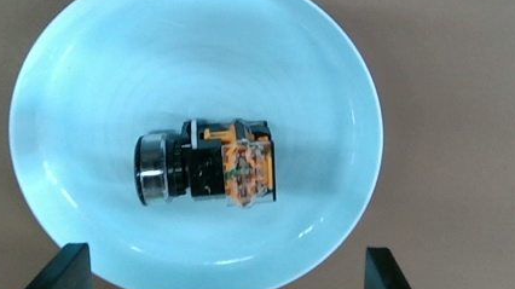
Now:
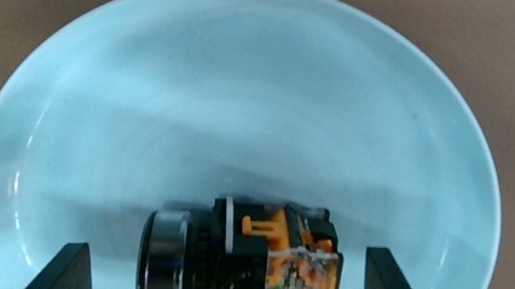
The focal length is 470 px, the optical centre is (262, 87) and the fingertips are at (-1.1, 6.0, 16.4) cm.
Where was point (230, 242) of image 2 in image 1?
[195, 142]
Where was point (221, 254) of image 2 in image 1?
[190, 150]
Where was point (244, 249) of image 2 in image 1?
[205, 146]
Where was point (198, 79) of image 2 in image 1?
[161, 38]
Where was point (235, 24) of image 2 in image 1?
out of view
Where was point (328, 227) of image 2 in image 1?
[264, 129]
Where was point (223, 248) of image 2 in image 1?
[190, 146]
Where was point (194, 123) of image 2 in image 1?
[163, 70]
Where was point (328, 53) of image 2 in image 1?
[248, 8]
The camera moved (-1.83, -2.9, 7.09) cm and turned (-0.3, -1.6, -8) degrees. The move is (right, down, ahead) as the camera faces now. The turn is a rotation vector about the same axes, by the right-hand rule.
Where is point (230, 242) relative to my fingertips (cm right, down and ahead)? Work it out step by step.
In image 1: (195, 142)
Lens distortion: small
With the camera's turn undone = (195, 142) rotated by (0.3, 1.6, 8) degrees = (202, 130)
Parallax in y = 130 - 242 = -112 px
Pixels from centre = 130 - 87 = 43 px
Depth = (focal length * move down - pixels from centre * move ahead) / parallax = (470 * (-2.9) - 43 * 7.09) / (-112) = (-1363 - 304.87) / (-112) = -1667.87 / (-112) = 14.9 cm
Right of the camera = (x - centre x) * depth / focal length = (230 - 262) * 14.9 / 470 = -1.0 cm
Down from the camera = (y - centre y) * depth / focal length = (242 - 87) * 14.9 / 470 = 4.9 cm
Offset = (right, down, depth) - fingertips = (-1.0, 4.9, 14.9) - (-1.1, 6.0, 16.4) = (0.1, -1.1, -1.5) cm
Would the fingertips close on that exact spot? maybe
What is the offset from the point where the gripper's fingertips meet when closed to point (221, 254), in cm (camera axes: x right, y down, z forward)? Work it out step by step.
In image 1: (190, 150)
Lens distortion: small
With the camera's turn undone = (190, 150) rotated by (0.3, 1.6, 8) degrees = (196, 138)
Parallax in y = 138 - 254 = -116 px
Pixels from centre = 138 - 87 = 51 px
Depth = (focal length * move down - pixels from centre * move ahead) / parallax = (470 * (-2.9) - 51 * 7.09) / (-116) = (-1363 - 361.59) / (-116) = -1724.59 / (-116) = 14.9 cm
Right of the camera = (x - centre x) * depth / focal length = (221 - 262) * 14.9 / 470 = -1.3 cm
Down from the camera = (y - centre y) * depth / focal length = (254 - 87) * 14.9 / 470 = 5.3 cm
Offset = (right, down, depth) - fingertips = (-1.3, 5.3, 14.9) - (-1.1, 6.0, 16.4) = (-0.2, -0.7, -1.5) cm
Would the fingertips close on that exact spot? yes
